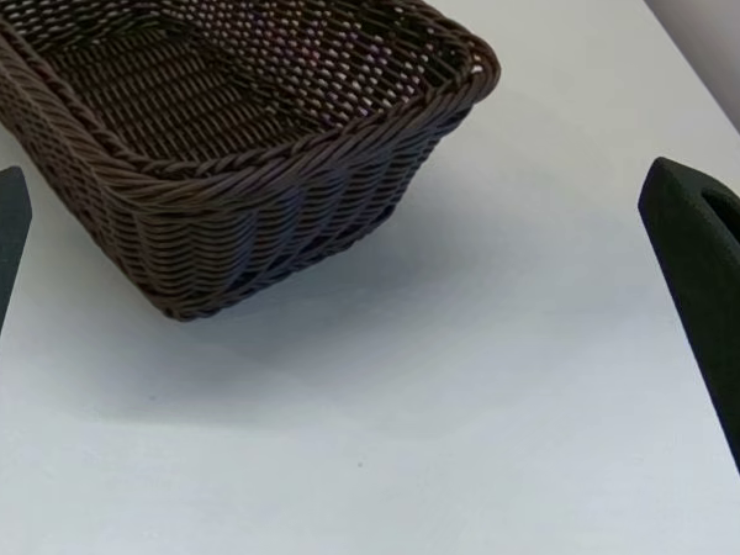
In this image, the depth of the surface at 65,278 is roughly 351 millimeters.
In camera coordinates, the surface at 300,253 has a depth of 356 millimeters.
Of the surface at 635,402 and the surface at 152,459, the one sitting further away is the surface at 635,402.
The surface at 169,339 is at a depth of 333 millimeters.
